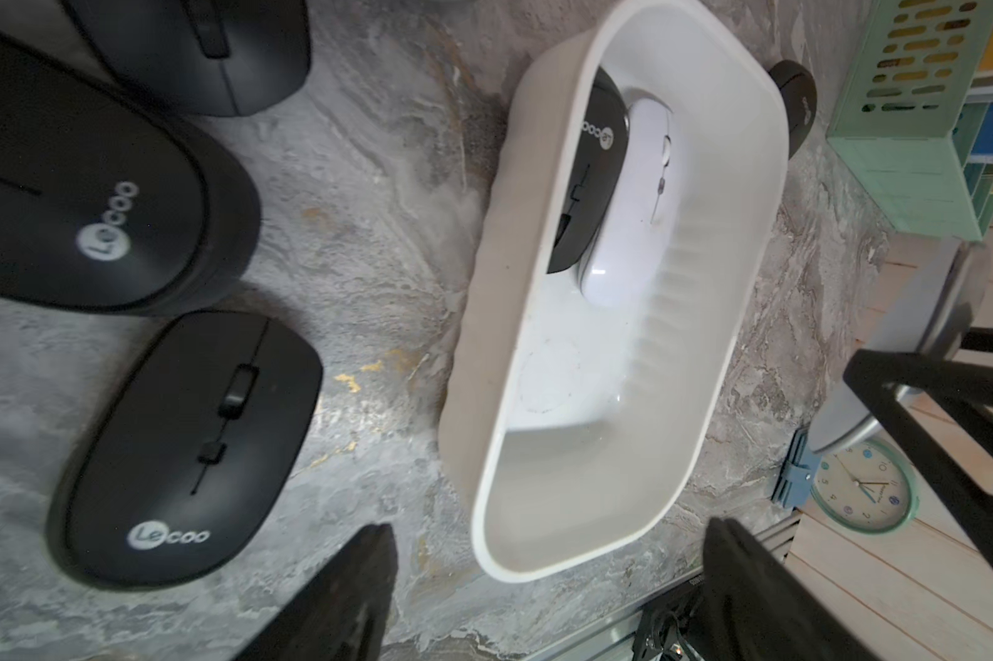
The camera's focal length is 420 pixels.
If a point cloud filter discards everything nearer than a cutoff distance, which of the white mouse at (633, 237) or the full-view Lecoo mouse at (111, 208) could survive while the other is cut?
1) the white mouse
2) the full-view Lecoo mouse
1)
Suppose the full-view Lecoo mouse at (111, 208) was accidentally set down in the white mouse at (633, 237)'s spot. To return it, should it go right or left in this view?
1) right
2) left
2)
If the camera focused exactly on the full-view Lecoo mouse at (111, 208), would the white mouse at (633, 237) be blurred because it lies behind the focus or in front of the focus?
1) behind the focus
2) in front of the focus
1)
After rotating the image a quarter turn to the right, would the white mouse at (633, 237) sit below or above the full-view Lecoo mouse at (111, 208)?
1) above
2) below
2)
